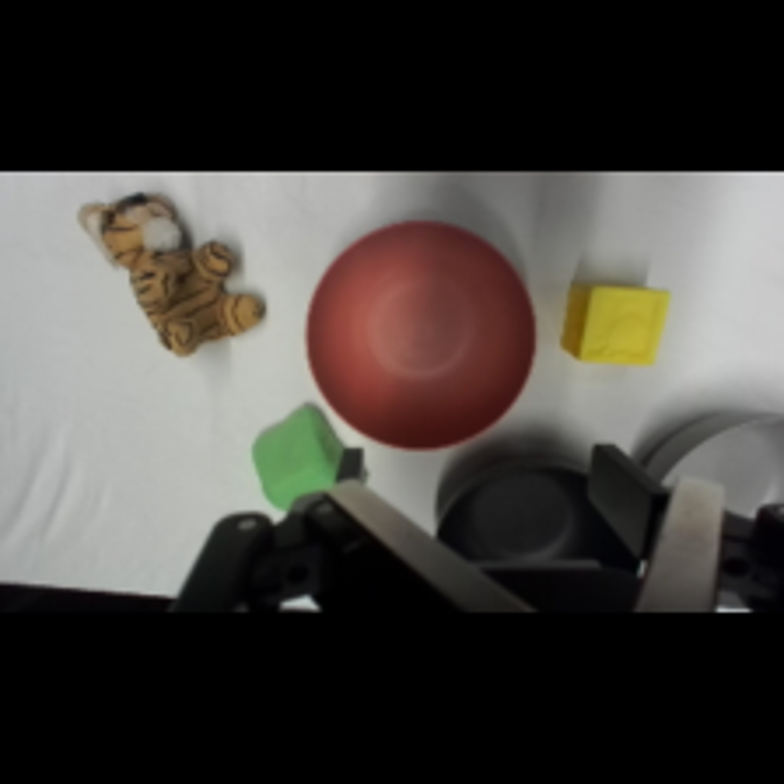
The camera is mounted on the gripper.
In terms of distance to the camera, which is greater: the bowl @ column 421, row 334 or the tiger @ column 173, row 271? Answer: the bowl
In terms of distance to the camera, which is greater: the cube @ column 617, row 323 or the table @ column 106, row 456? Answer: the table
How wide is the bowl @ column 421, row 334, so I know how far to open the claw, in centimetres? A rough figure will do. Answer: 18 centimetres
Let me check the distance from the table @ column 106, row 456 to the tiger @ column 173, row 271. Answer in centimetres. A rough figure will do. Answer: 25 centimetres
